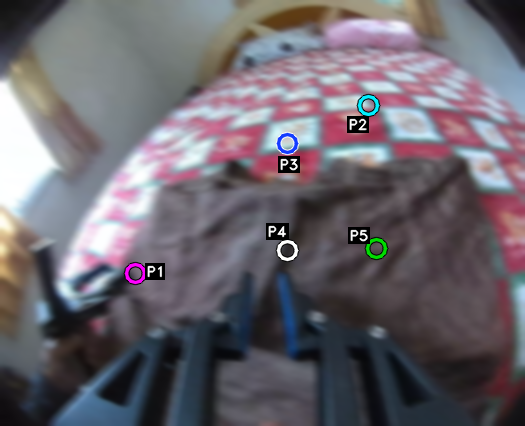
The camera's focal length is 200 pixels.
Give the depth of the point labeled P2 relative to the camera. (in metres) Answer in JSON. {"answer_m": 0.271}
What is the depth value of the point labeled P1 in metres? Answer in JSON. {"answer_m": 0.224}
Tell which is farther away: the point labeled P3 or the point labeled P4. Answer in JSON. {"answer": "point labeled P3"}
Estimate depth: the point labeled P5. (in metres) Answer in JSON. {"answer_m": 0.130}
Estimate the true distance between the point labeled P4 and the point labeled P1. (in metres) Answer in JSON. {"answer_m": 0.206}
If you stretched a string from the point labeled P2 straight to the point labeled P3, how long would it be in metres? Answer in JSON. {"answer_m": 0.174}
